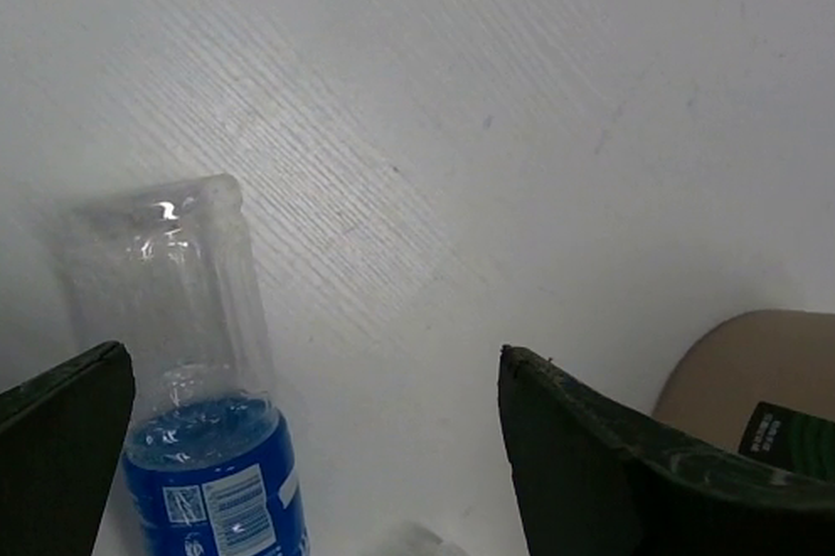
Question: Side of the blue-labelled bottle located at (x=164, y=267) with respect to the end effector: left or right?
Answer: left

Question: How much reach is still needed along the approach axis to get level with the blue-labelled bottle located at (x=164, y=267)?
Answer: 97 millimeters

